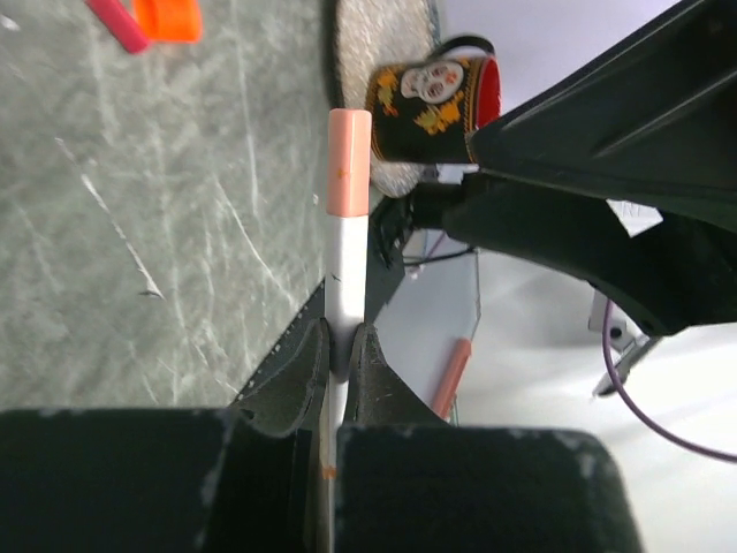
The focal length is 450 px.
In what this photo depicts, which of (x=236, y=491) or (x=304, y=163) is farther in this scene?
(x=304, y=163)

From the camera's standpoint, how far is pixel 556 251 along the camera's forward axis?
0.21m

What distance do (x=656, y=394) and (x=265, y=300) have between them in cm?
112.0

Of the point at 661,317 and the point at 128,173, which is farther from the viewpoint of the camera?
the point at 128,173

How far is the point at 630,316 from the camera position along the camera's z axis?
21.7cm

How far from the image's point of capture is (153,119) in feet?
0.82

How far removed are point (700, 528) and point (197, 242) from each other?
1.71 m

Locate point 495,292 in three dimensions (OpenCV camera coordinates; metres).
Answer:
(0.331, 0.032, 1.160)

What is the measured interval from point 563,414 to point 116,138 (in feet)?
4.51

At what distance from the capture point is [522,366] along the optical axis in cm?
127.4

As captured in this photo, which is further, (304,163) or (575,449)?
(304,163)

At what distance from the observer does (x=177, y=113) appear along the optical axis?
0.864 feet

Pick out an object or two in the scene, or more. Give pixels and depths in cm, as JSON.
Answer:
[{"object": "patterned mug", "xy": [428, 97], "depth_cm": 41.7}, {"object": "salmon cap", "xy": [349, 163], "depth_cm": 12.4}, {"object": "table", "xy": [138, 230], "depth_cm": 25.1}, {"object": "white marker barrel", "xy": [342, 265], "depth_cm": 13.3}, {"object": "round mat", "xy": [381, 35], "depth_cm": 46.1}]

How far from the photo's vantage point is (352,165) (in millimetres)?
125

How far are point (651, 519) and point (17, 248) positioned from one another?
1779 mm

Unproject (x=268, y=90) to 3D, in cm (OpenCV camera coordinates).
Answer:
(-7.3, -14.0, 33.2)

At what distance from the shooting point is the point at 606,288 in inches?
8.32

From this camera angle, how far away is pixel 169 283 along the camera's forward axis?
0.898ft
